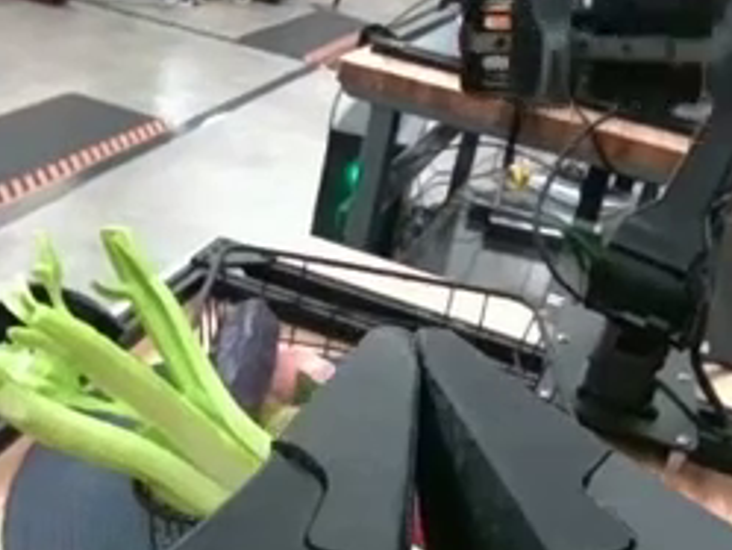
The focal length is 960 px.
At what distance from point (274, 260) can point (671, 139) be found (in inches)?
38.82

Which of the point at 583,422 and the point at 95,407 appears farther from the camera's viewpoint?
the point at 583,422

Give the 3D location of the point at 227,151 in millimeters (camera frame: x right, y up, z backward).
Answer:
(-538, 481, -3655)

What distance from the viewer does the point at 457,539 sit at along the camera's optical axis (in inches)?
3.35

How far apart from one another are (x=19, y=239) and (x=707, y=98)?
8.221 ft

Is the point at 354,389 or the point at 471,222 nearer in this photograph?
the point at 354,389

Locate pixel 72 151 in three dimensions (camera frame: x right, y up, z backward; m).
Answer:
(-1.056, 0.444, -3.362)

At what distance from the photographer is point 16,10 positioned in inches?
189.73

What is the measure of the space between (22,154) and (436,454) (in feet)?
11.175

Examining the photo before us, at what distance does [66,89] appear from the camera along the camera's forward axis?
3.936 metres

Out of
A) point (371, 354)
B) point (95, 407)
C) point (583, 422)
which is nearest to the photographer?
point (371, 354)

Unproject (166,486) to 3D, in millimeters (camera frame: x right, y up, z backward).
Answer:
(-86, -90, -410)

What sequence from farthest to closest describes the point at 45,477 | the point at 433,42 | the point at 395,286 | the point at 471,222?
the point at 471,222 > the point at 433,42 > the point at 395,286 > the point at 45,477

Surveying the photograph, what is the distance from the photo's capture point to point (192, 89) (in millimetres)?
4255

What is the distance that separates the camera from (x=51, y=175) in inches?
123.74

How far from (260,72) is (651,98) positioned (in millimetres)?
4370

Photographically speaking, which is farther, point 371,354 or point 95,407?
point 95,407

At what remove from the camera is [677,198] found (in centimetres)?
71.3

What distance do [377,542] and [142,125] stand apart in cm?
384.2

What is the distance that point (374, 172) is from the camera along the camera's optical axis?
6.627ft

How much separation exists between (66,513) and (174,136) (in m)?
3.246

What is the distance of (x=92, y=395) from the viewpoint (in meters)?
0.406

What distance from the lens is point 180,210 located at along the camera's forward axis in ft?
10.154
